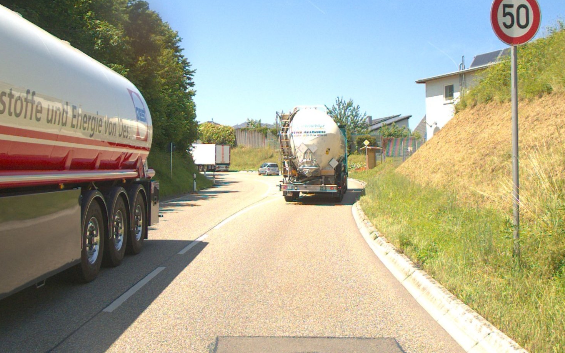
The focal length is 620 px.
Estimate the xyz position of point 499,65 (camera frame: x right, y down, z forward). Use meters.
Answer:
(9.18, -4.49, 26.63)

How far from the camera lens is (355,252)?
11018mm

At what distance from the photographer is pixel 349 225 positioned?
16259 millimetres

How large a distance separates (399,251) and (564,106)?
7420 millimetres

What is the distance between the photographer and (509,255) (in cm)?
707

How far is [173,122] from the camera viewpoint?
4491 cm

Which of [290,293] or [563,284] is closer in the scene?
[563,284]

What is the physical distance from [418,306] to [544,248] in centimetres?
143

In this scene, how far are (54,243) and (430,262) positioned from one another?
15.3ft

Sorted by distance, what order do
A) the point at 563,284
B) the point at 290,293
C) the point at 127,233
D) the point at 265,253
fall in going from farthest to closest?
1. the point at 265,253
2. the point at 127,233
3. the point at 290,293
4. the point at 563,284

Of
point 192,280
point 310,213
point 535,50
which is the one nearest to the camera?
point 192,280

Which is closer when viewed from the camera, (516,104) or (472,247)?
(472,247)

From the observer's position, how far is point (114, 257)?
9.61 metres

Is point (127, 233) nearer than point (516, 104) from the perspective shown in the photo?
Yes

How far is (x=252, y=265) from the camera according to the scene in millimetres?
9625

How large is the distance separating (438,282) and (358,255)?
3.46 meters

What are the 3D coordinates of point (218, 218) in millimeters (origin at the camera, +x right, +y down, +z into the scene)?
(-1860, 1173, 17895)

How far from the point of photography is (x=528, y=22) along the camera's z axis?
21.9 feet

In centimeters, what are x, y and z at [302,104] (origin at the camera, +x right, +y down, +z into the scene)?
(82, -279, 2519)

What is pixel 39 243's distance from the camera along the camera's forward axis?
6.13 m

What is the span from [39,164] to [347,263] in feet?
16.3

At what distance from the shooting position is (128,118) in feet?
32.6

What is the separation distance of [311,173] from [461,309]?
1879cm
